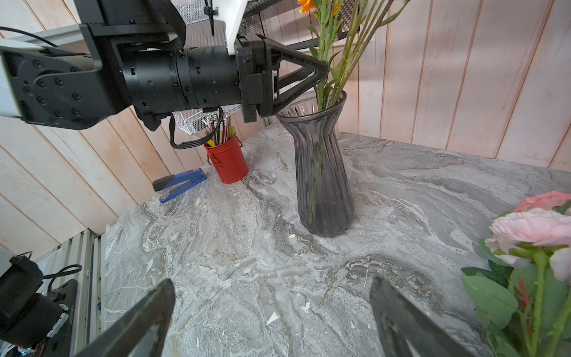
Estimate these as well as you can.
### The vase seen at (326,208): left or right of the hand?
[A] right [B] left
[A]

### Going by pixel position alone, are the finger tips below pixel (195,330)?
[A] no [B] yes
[A]

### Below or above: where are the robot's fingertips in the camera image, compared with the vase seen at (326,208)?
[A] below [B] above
[A]

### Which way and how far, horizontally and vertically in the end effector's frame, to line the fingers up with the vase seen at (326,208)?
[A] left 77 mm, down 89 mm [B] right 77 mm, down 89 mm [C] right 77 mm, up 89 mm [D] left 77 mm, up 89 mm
[B]

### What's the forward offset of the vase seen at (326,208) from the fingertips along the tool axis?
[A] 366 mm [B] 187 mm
[B]

